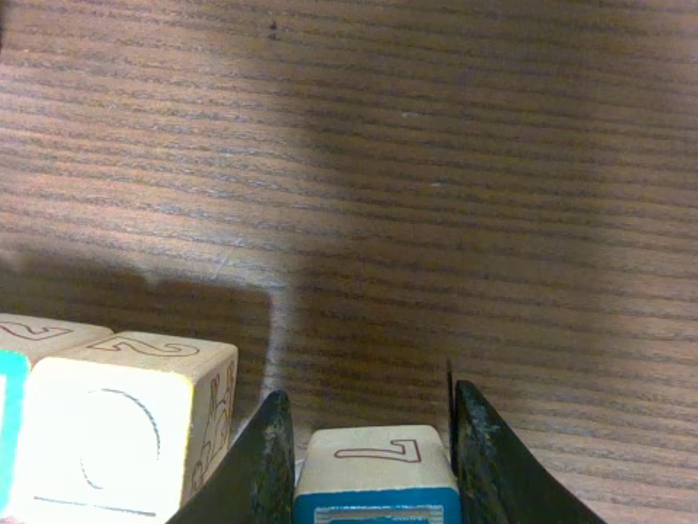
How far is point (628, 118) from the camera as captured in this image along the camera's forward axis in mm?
109

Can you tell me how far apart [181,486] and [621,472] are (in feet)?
0.324

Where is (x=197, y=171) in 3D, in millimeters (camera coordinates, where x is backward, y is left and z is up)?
(-113, 36, 22)

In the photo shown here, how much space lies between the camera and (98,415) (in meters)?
0.084

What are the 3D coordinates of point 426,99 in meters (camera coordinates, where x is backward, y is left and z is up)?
(-0.111, -0.019, 0.038)

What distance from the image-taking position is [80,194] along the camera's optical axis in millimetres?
114

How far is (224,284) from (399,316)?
42 millimetres

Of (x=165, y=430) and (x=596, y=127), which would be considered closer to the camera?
(x=165, y=430)

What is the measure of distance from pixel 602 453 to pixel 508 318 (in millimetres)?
40

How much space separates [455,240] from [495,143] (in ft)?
0.082

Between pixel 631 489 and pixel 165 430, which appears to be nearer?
pixel 165 430

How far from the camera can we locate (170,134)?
0.113 m

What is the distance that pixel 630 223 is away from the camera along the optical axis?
110 mm

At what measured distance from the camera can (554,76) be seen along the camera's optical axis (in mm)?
110

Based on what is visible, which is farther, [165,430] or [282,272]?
[282,272]

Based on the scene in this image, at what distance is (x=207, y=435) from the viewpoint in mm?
94

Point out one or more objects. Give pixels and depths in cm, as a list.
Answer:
- blue-bordered cube (374, 459): 8.3 cm

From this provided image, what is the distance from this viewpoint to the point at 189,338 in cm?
11.3
